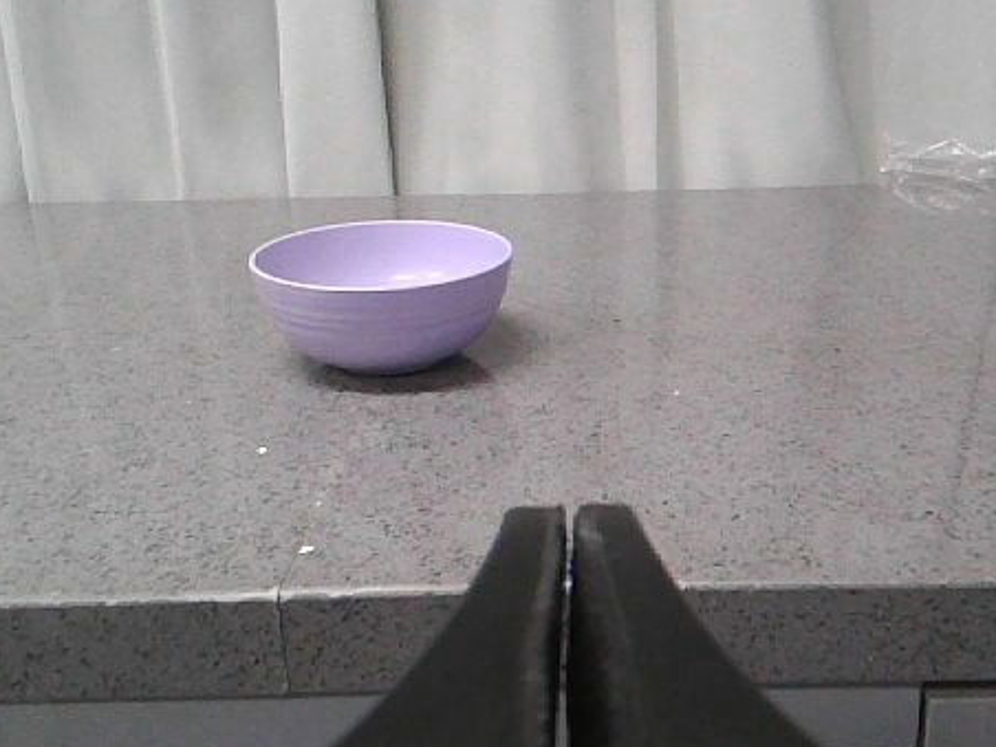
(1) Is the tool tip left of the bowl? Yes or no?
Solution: No
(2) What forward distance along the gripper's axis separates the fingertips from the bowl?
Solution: ~14.6 inches
